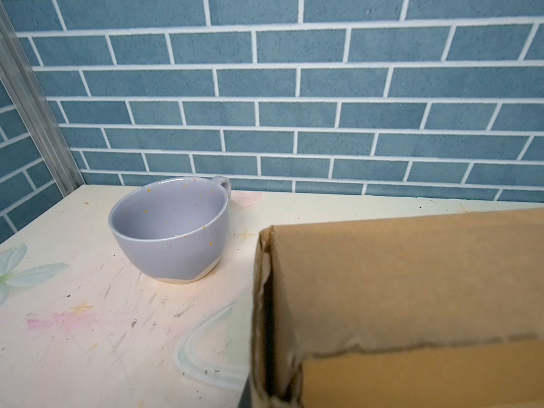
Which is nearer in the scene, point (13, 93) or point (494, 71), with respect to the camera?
point (494, 71)

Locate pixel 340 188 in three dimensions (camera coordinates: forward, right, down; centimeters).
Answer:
(47.4, 12.5, -2.4)

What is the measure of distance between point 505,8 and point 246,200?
0.40 m

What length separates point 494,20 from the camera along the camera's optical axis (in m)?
0.34

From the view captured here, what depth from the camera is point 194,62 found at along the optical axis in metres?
0.40

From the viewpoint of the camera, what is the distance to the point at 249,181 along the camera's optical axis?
0.49 meters

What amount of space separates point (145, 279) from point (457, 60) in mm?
479

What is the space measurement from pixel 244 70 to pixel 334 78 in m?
0.13

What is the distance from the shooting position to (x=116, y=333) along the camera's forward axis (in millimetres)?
238

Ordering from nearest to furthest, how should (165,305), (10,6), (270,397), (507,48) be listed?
(270,397)
(165,305)
(507,48)
(10,6)

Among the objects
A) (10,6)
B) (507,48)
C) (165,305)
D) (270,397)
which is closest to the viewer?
(270,397)

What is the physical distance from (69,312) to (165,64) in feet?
1.12

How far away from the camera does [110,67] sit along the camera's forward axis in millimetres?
417

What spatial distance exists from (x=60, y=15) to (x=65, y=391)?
0.46 metres

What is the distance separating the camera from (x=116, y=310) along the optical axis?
259 millimetres

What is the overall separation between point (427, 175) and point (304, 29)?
29.3cm

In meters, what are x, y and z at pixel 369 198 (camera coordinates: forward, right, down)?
(0.433, 0.162, -0.006)

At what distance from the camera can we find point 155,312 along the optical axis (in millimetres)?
257

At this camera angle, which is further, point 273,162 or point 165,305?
point 273,162

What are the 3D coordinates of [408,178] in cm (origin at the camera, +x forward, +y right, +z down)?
(45.1, 23.6, -3.9)

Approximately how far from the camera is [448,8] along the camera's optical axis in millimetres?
338

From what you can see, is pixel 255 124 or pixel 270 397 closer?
pixel 270 397

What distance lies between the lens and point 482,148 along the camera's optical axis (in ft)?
1.36
